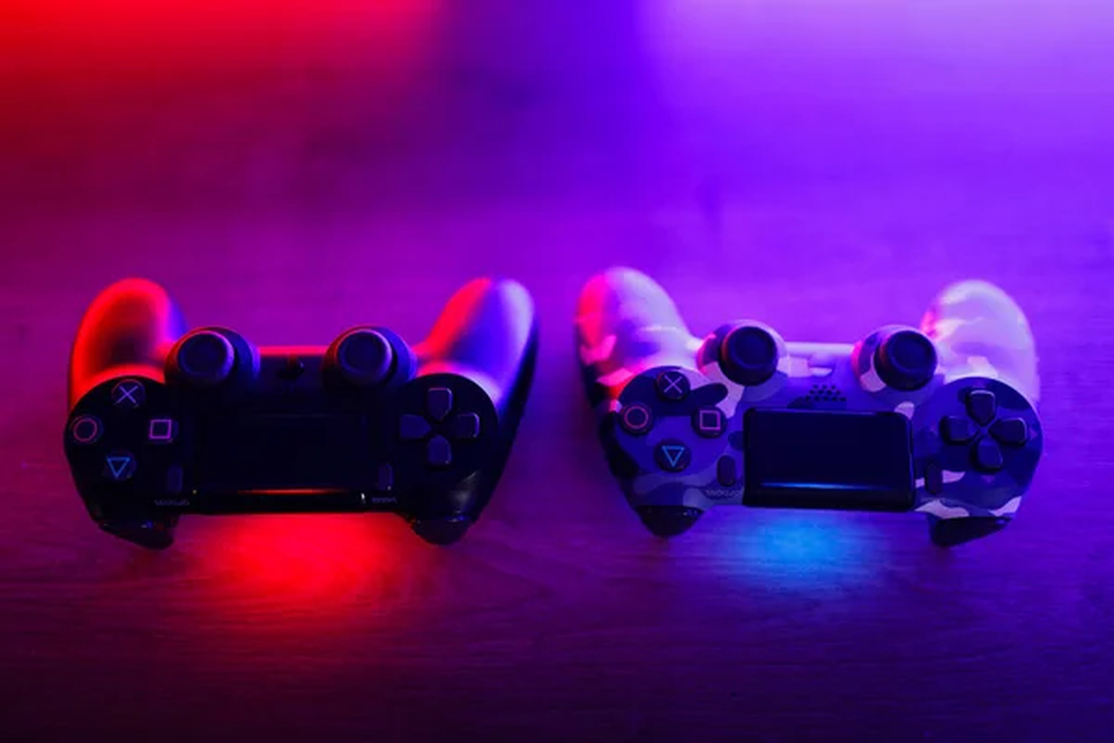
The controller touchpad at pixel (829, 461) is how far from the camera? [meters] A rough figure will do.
The depth of the controller touchpad at pixel (829, 461) is 0.46 m.
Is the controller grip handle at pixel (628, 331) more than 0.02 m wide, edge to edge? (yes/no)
yes
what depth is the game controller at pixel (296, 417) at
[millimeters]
The game controller at pixel (296, 417) sits 456 mm from the camera.
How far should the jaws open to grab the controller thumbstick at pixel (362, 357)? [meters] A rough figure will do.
The controller thumbstick at pixel (362, 357) is approximately 0.02 m in width.
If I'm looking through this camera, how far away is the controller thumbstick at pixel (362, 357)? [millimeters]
Relative to the camera, the controller thumbstick at pixel (362, 357) sits at a depth of 455 mm.
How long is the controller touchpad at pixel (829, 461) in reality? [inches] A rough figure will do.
The physical length of the controller touchpad at pixel (829, 461) comes to roughly 2 in.
